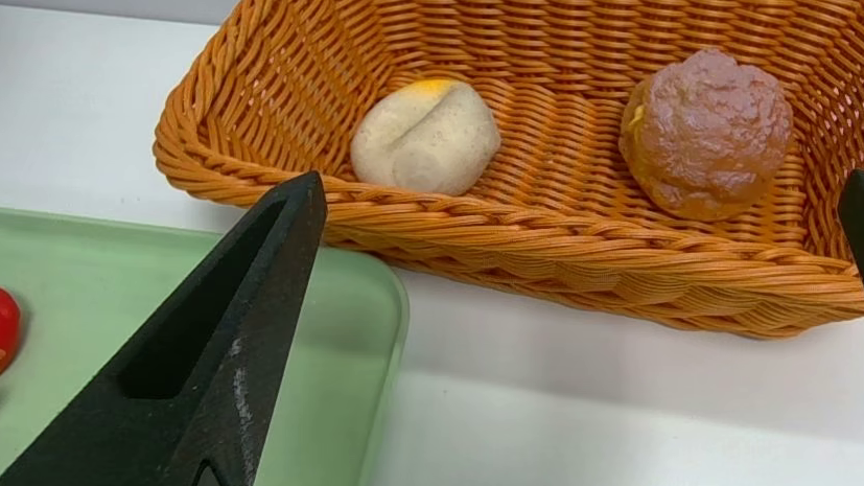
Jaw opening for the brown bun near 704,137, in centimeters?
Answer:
Maybe 7.2 cm.
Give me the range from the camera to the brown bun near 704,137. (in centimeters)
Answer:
28.2 cm from the camera.
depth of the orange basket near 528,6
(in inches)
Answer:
It's roughly 13.9 in from the lens.
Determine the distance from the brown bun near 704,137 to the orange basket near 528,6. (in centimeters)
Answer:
Around 12.7 cm, point to point.
